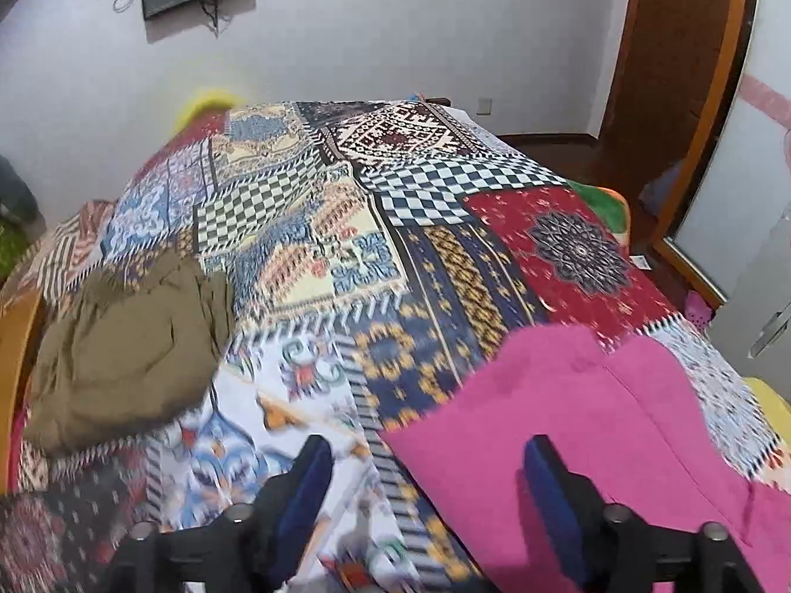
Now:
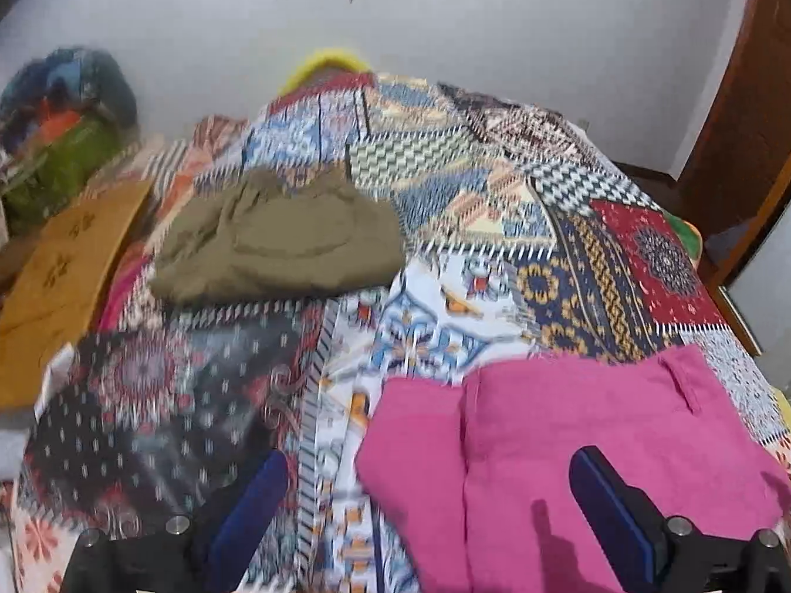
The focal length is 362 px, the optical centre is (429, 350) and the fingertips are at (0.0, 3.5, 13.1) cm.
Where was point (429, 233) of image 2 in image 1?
[238, 322]
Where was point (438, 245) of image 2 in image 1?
[249, 336]
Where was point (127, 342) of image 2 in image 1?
[11, 512]
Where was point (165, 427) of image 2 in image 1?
out of view
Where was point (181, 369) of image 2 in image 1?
[48, 539]
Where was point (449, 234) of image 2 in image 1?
[260, 316]
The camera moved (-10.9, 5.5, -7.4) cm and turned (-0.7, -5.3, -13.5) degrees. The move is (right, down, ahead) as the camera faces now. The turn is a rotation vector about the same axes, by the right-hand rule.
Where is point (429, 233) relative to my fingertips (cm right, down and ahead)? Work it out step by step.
In image 1: (238, 322)
Lens distortion: too large to triangulate
Depth by eye ≈ 32.6 cm
Right of the camera ≈ 0.1 cm
Down from the camera ≈ -10.9 cm
Offset = (right, down, depth) - fingertips = (0.1, -10.9, 32.6) - (0.0, 3.5, 13.1) = (0.1, -14.4, 19.5) cm
Would closing now pinch that exact spot? no
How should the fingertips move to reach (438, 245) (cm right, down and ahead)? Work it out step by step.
In image 1: (249, 336)
Lens distortion: too large to triangulate
Depth by eye ≈ 31.8 cm
Right of the camera ≈ 0.8 cm
Down from the camera ≈ -9.5 cm
Offset = (right, down, depth) - fingertips = (0.8, -9.5, 31.8) - (0.0, 3.5, 13.1) = (0.8, -13.0, 18.7) cm
Would closing now pinch that exact spot? no
